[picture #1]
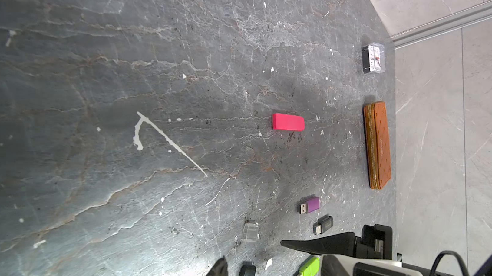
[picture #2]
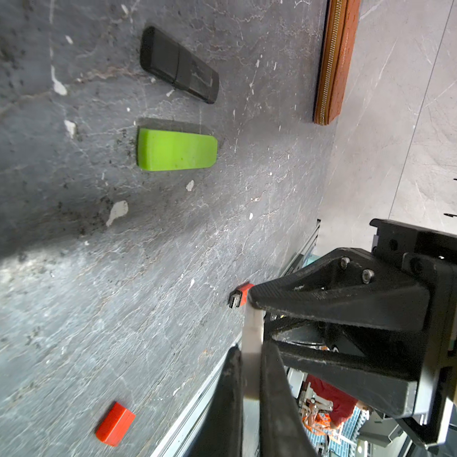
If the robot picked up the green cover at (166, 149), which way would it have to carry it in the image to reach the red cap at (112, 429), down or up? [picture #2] Down
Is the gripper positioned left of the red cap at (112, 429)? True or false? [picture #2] False
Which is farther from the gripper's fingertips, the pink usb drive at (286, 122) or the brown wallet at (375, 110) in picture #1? The brown wallet
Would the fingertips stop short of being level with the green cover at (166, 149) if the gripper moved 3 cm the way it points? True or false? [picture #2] True
